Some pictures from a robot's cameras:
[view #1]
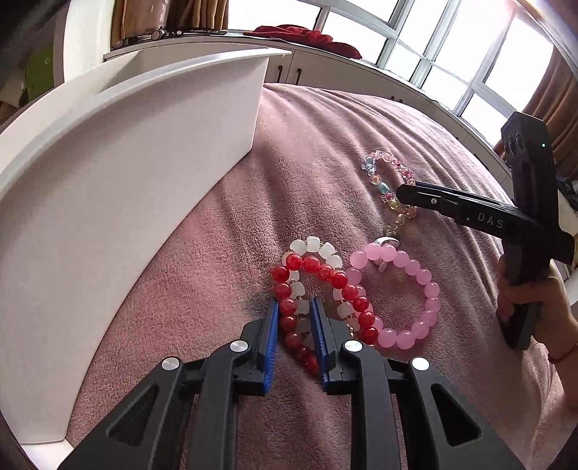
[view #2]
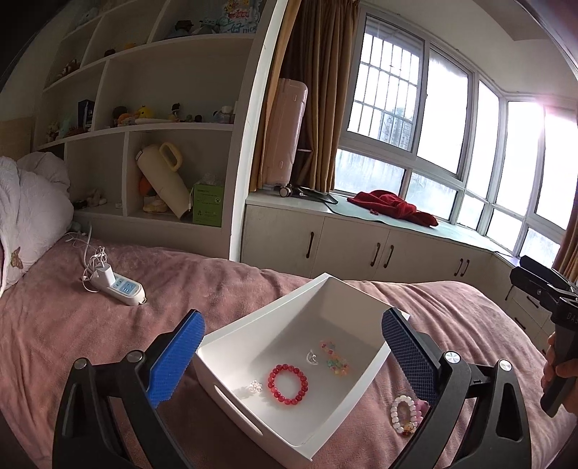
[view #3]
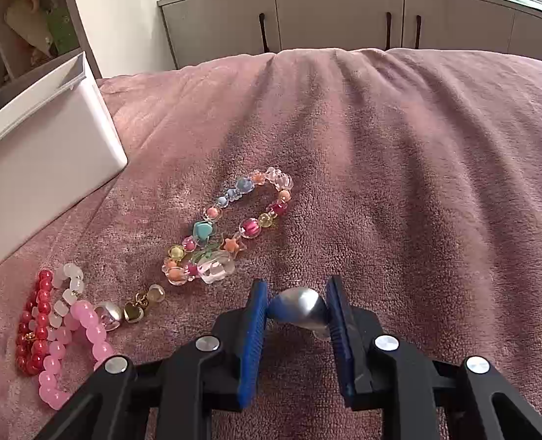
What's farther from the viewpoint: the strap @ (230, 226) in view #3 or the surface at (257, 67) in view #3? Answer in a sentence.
The surface at (257, 67) in view #3 is farther.
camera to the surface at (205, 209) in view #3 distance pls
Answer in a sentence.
That's 19.0 centimetres.
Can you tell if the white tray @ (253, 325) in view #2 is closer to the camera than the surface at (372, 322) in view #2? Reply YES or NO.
YES.
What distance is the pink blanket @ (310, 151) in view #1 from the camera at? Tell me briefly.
Roughly 20.0 centimetres from the viewpoint.
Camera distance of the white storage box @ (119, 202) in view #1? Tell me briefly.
Close to 6.7 centimetres.
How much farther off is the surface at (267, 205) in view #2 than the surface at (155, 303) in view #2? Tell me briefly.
57.5 centimetres farther.
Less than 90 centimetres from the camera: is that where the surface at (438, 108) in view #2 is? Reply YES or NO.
NO.
